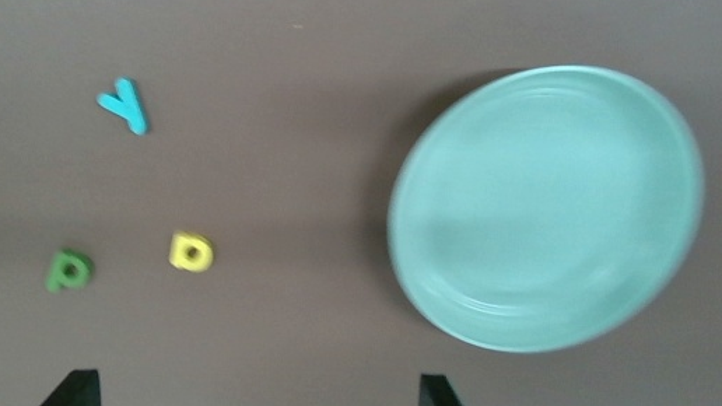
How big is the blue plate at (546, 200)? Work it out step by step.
Real size ~ 20.1 cm
Edge pixels: (391, 208), (700, 208)
Size in pixels = 700 - 391 = 309 px
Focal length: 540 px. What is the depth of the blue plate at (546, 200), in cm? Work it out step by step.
Depth = focal length * real size / size in pixels = 540 * 20.1 / 309 = 35.1 cm
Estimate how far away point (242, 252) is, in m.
0.379
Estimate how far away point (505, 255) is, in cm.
38.0
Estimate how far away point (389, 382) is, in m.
0.417
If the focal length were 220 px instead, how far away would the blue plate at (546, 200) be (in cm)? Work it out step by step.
Depth = focal length * real size / size in pixels = 220 * 20.1 / 309 = 14.3 cm
